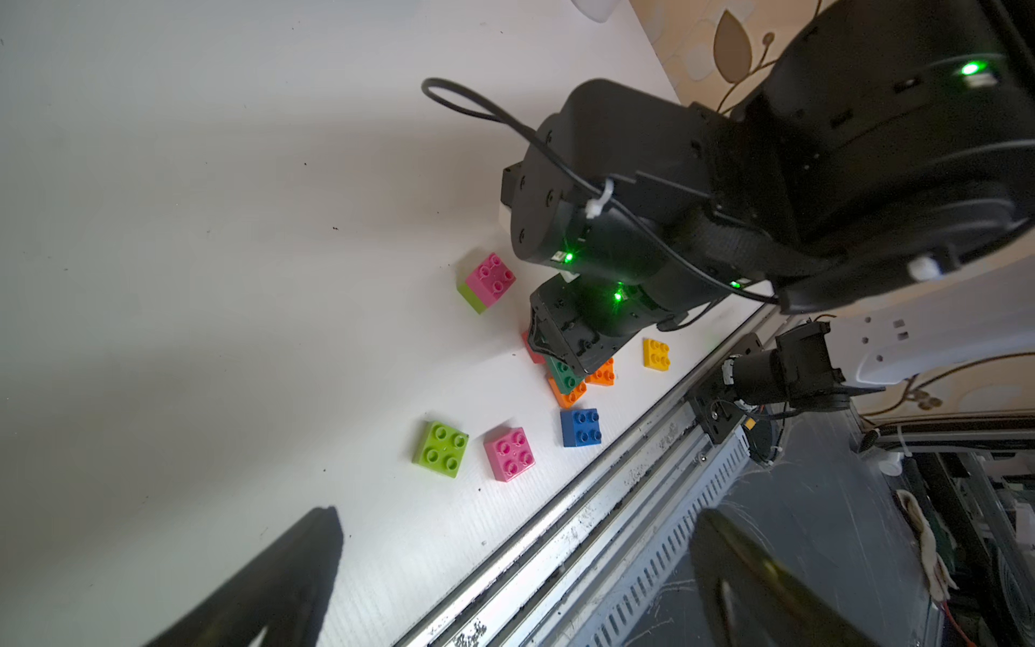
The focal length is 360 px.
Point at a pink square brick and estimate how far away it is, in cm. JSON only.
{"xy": [508, 450], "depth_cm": 29.6}
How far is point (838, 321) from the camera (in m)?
0.365
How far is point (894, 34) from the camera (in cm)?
11.2
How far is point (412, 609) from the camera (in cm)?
25.2
